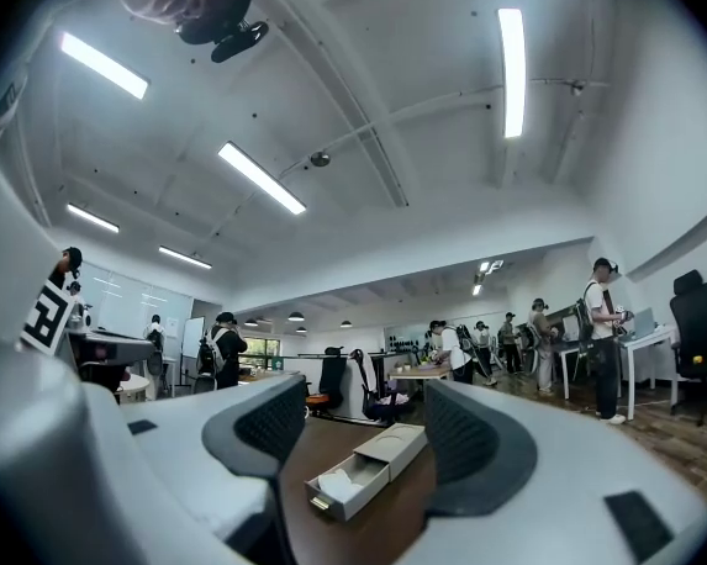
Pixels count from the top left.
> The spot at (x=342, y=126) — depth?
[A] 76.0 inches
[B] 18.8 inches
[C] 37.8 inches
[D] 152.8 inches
A
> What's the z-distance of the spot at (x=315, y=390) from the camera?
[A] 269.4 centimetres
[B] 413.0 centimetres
A
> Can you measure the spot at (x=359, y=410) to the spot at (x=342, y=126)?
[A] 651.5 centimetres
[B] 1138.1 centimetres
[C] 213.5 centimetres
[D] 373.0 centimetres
D
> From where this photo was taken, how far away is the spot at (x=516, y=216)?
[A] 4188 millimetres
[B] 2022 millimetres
B
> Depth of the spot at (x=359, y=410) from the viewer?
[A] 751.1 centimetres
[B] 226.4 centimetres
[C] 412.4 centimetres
B
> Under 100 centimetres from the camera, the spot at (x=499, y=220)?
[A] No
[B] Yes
A
